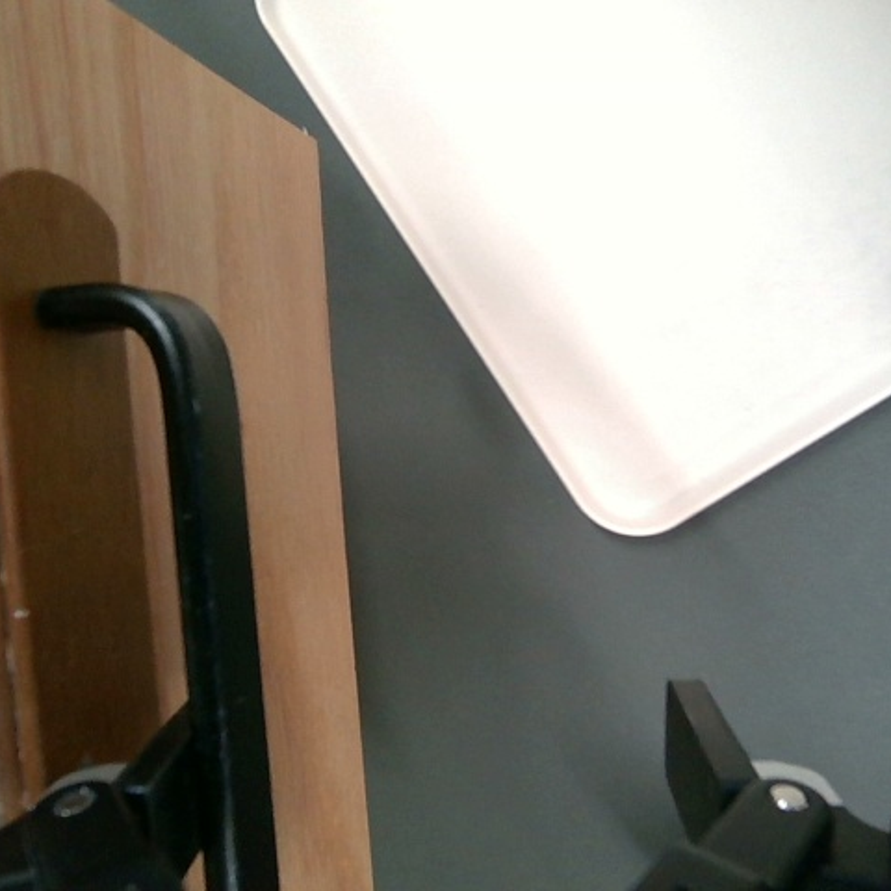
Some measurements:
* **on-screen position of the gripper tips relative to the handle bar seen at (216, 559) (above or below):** below
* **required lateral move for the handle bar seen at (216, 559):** left
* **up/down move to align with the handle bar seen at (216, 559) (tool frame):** up 3.8 centimeters
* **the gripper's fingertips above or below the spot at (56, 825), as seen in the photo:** above
